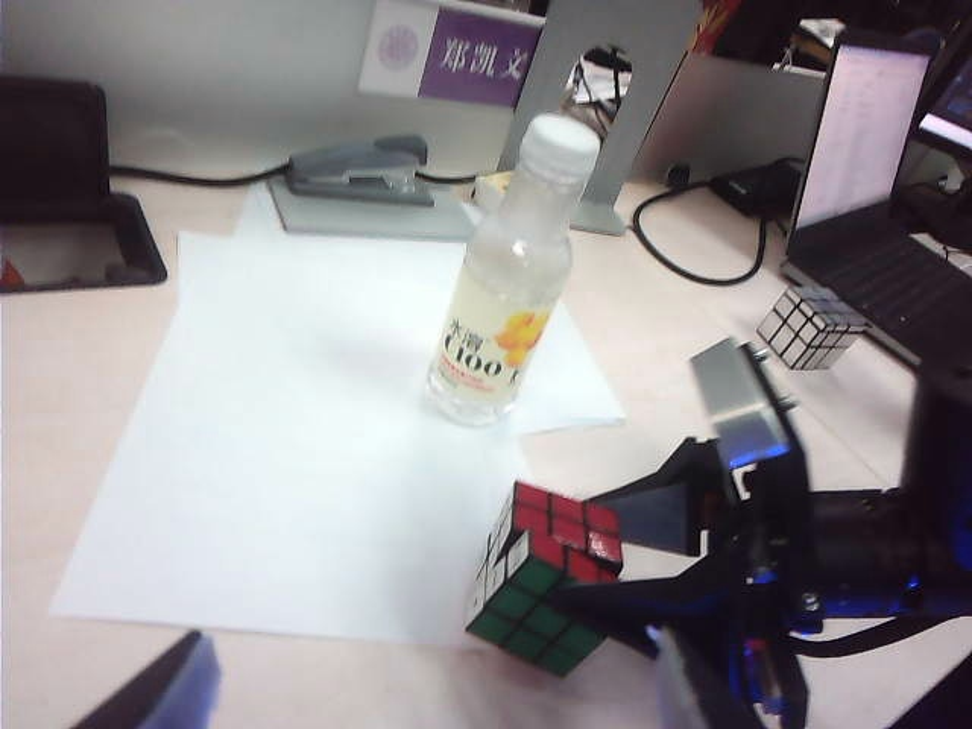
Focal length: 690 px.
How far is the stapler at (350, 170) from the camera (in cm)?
61.5
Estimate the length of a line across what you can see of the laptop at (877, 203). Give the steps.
Physical span ≈ 34.5 cm
Endpoints: (877, 34), (877, 339)
Span in the image = 339 - 34 = 305 px
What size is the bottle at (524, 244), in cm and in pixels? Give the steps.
Physical span ≈ 20.2 cm
Endpoints: (451, 417), (576, 122)
Span in the image = √((576 - 451)² + (417 - 122)²) = 320 px
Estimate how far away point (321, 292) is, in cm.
52.2
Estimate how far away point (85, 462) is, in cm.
36.0
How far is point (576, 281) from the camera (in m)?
0.656
